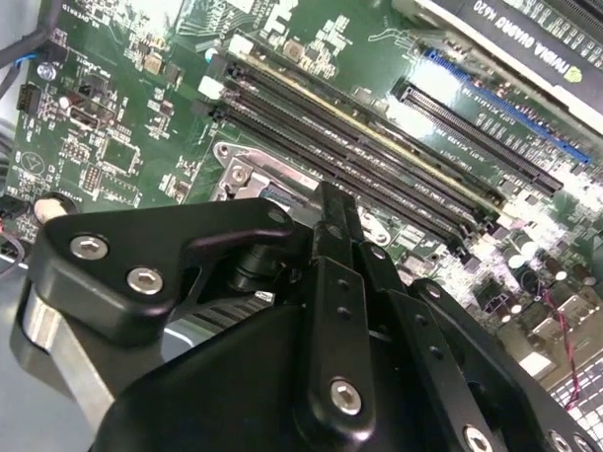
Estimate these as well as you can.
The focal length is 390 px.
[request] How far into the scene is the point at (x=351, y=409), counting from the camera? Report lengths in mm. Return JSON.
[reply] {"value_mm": 62}
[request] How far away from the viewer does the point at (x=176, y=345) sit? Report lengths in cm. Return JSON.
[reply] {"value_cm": 24.1}
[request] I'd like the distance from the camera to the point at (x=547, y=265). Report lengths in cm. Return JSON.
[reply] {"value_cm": 21.2}
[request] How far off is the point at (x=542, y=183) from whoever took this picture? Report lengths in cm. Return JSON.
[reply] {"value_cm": 18.3}
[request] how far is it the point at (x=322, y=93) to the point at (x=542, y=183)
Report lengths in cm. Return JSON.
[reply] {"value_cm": 11.2}
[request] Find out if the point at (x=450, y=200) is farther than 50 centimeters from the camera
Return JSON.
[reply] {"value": false}
